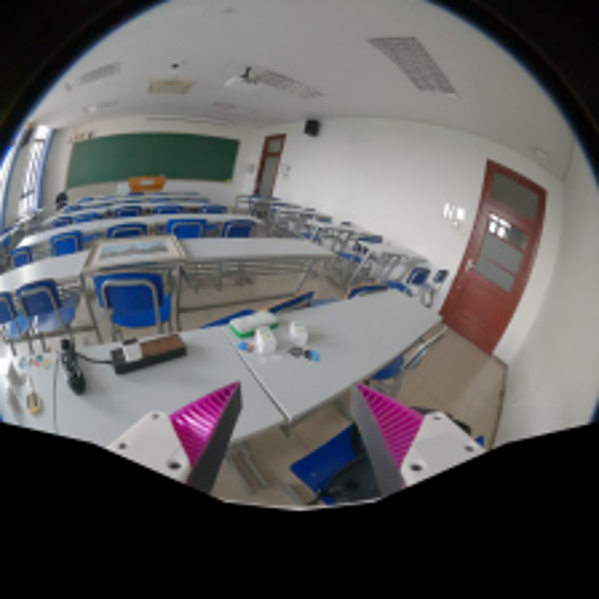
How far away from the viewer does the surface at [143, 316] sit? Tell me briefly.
113 cm or so.

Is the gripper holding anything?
No, the gripper is open and empty.

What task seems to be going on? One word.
Manipulation

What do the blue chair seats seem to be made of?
Plastic

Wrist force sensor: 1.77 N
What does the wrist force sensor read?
The wrist force sensor reads 1.77 N.

